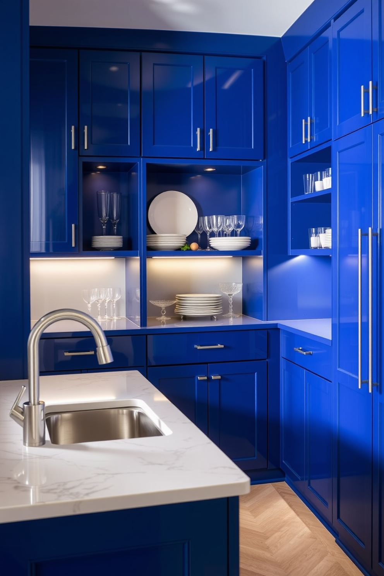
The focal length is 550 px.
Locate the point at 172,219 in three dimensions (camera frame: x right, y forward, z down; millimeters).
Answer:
(-135, 3764, -467)

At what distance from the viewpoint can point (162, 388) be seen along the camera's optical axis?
323 centimetres

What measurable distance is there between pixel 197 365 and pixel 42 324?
209 centimetres

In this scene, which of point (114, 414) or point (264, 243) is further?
point (264, 243)

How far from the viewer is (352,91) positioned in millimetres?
2521

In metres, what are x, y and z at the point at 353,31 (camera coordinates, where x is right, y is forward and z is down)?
(0.73, 2.51, -1.16)

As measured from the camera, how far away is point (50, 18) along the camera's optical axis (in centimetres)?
309

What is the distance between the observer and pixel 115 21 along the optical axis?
124 inches

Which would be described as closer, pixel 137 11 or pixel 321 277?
pixel 137 11

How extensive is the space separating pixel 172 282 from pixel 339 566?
2.02m

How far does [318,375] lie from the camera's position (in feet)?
9.45

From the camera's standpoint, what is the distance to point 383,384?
2242mm

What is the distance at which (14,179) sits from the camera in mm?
1992

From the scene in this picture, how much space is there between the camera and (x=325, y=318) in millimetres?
3580

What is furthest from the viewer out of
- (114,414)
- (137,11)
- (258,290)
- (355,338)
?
(258,290)

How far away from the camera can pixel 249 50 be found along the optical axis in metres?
3.43

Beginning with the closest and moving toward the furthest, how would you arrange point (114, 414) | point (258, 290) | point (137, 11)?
point (114, 414), point (137, 11), point (258, 290)

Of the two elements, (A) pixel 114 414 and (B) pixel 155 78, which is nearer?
(A) pixel 114 414

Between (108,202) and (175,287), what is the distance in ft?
2.44

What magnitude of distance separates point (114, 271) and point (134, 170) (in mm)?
718

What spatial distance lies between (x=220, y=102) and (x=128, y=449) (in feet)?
8.68

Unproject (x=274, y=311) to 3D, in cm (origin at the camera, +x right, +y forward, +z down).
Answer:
(52, 352, 15)

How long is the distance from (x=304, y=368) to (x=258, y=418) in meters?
0.53
